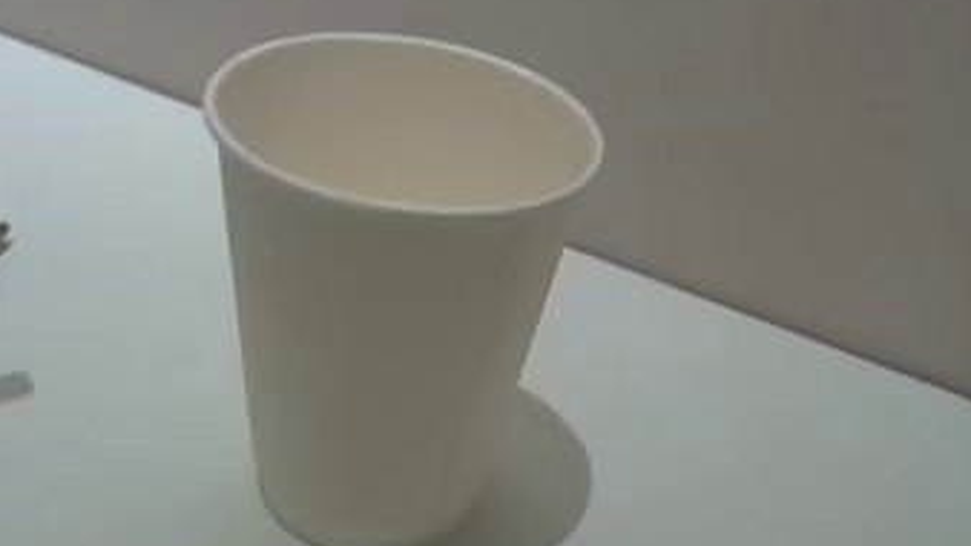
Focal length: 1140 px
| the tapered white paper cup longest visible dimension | 13.4 centimeters |
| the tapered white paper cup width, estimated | 7.7 centimeters |
